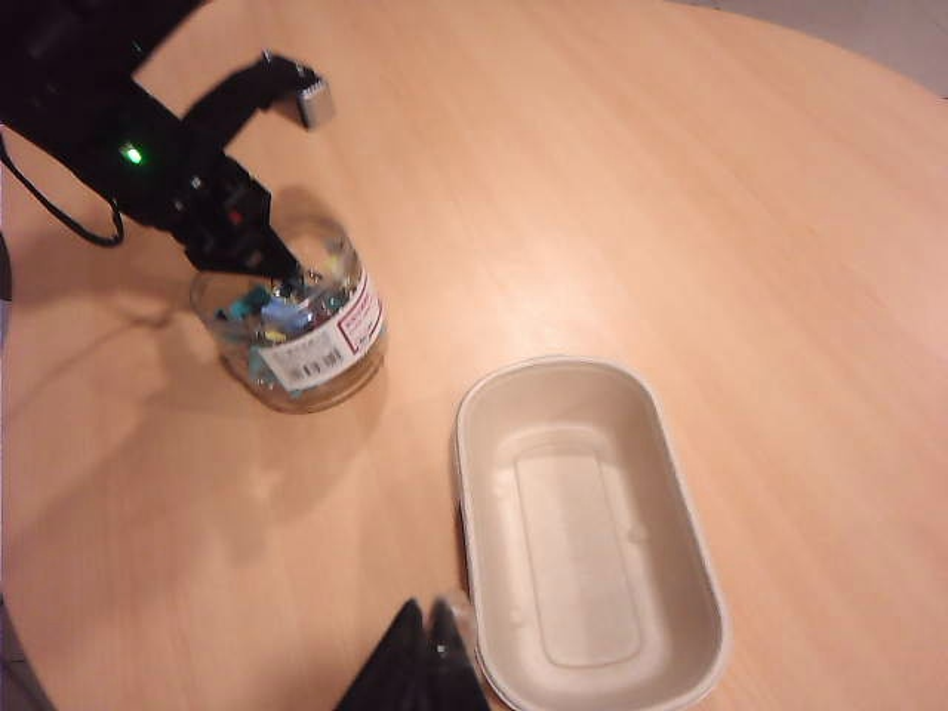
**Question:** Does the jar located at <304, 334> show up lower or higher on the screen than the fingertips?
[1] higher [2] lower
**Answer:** 1

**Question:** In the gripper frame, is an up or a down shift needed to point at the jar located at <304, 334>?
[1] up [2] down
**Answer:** 2

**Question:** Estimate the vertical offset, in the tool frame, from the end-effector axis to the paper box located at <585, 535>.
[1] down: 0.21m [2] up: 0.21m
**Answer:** 1

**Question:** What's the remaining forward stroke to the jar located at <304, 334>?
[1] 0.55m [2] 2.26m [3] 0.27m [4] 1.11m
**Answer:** 3

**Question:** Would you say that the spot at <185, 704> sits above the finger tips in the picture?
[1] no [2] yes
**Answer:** 1

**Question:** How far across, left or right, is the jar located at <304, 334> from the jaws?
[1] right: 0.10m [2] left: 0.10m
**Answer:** 2

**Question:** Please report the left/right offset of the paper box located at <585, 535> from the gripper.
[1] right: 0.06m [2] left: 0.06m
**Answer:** 1

